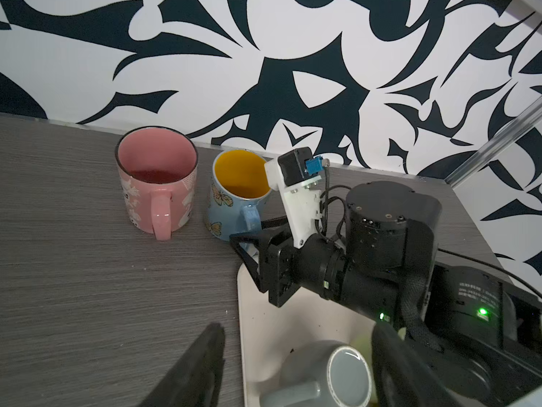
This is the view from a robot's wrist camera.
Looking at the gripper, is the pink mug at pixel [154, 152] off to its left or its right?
left

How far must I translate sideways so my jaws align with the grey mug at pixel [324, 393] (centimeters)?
2.9cm right

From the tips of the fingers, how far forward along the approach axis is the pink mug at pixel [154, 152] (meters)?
approximately 0.252m

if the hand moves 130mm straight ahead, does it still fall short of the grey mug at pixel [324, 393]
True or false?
false

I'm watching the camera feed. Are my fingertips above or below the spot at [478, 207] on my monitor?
below

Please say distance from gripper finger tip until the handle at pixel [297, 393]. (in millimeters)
approximately 197mm

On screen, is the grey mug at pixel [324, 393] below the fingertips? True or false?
true

